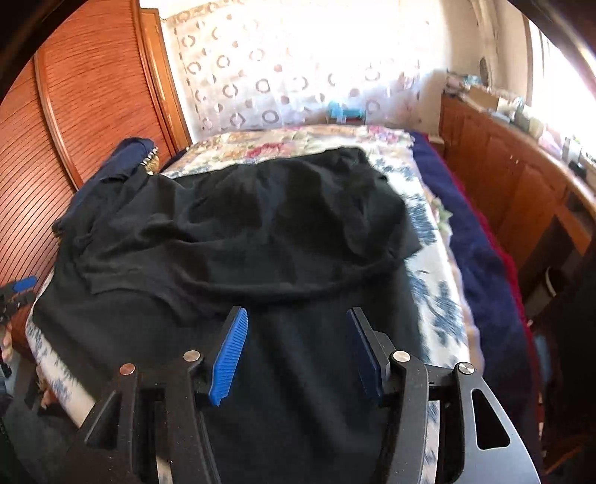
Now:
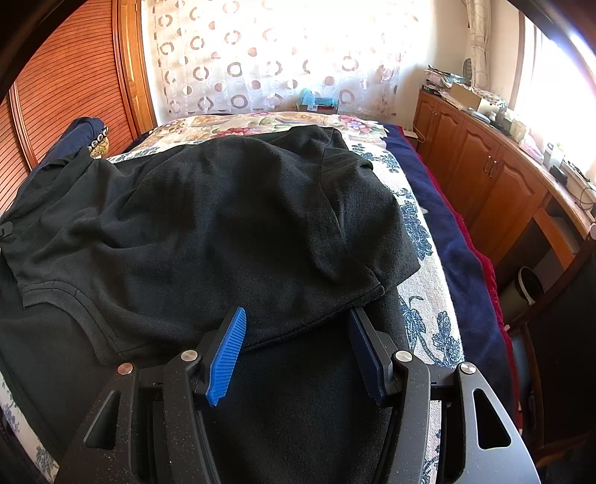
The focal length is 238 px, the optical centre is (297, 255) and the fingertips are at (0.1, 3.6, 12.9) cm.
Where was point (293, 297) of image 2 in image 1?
[334, 269]
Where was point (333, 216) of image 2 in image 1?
[359, 215]
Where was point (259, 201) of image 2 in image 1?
[306, 206]
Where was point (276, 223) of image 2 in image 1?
[320, 220]
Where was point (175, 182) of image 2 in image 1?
[241, 194]
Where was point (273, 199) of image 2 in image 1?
[317, 204]
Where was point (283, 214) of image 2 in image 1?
[325, 214]
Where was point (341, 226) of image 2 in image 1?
[364, 221]
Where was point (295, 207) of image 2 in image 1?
[333, 209]
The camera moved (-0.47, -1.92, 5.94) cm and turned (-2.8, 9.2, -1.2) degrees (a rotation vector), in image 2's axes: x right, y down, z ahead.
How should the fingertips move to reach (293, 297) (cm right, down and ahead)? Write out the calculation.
Match in image 1: (334, 269)
Lens distortion: small
Corrected for the turn = (334, 269) rotated by (2.8, -9.2, 1.2) degrees = (295, 258)
Shift in y = 258 - 297 = -39 px
Pixels from centre = 258 - 255 = 3 px
Depth = (focal length * move down - pixels from centre * move ahead) / shift = (238 * (-1.92) - 3 * 5.94) / (-39) = (-456.96 - 17.82) / (-39) = -474.78 / (-39) = 12.2 cm
Right of the camera = (x - centre x) * depth / focal length = (293 - 297) * 12.2 / 238 = -0.2 cm
Down from the camera = (y - centre y) * depth / focal length = (297 - 255) * 12.2 / 238 = 2.2 cm
Offset = (right, down, depth) - fingertips = (-0.2, 2.2, 12.2) - (0.1, 3.6, 12.9) = (-0.3, -1.4, -0.7) cm
Between the fingers? maybe
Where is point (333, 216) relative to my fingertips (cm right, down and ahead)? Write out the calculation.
Match in image 1: (359, 215)
Lens distortion: too large to triangulate
Depth ~ 13.6 cm
Right of the camera = (x - centre x) * depth / focal length = (333 - 297) * 13.6 / 238 = 2.1 cm
Down from the camera = (y - centre y) * depth / focal length = (216 - 255) * 13.6 / 238 = -2.2 cm
Offset = (right, down, depth) - fingertips = (2.1, -2.2, 13.6) - (0.1, 3.6, 12.9) = (2.0, -5.8, 0.7) cm
Between the fingers? no
